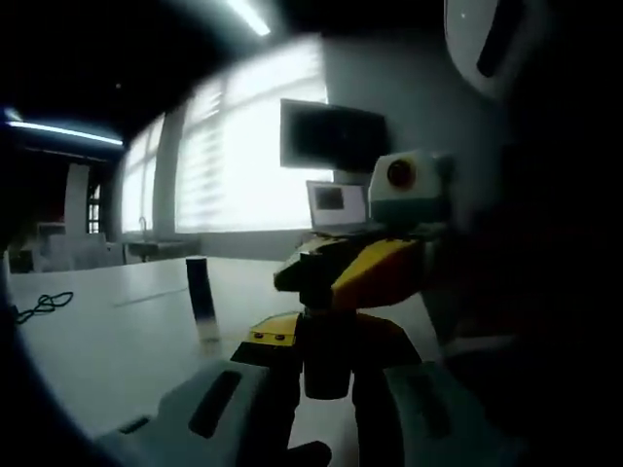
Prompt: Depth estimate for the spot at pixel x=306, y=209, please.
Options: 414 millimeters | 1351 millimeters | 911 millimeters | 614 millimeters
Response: 1351 millimeters

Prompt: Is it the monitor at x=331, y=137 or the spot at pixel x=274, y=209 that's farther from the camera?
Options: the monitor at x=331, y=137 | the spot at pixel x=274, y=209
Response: the spot at pixel x=274, y=209

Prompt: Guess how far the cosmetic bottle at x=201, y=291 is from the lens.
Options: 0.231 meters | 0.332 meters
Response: 0.231 meters

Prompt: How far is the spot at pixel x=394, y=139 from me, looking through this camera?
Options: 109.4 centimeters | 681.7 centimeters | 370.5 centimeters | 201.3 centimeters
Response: 109.4 centimeters

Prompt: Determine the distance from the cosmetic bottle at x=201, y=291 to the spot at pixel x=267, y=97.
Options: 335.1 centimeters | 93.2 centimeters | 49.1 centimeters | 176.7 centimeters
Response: 176.7 centimeters

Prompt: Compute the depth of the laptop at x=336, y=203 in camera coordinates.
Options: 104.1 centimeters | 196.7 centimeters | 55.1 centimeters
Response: 104.1 centimeters

